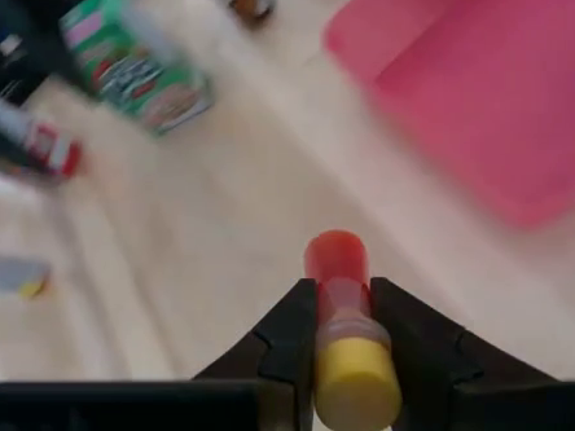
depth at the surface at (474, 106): 28.8cm
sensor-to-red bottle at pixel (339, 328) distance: 8.2cm
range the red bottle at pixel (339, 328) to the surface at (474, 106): 25.8cm
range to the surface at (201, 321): 33.5cm
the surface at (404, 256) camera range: 27.8cm
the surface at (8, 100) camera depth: 56.5cm
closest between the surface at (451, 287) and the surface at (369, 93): the surface at (451, 287)
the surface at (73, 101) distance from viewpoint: 52.0cm
